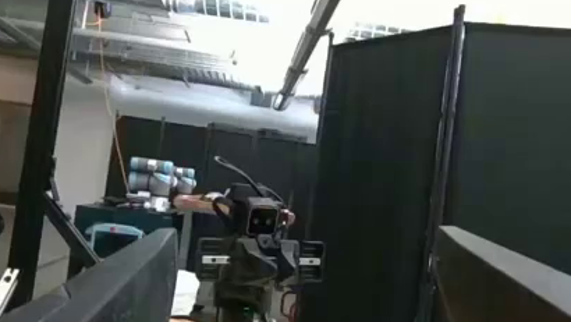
> How far off is the point at x=245, y=124 from whoever took this picture, in metres? Roughly is fine.
5.0
> How far is the point at x=347, y=234 away from the point at x=230, y=211, in metres? Roughly is fine.
1.1
> Checking: how far is the point at x=230, y=211 from my camera right now, in metres? Roughly is fine.
0.7
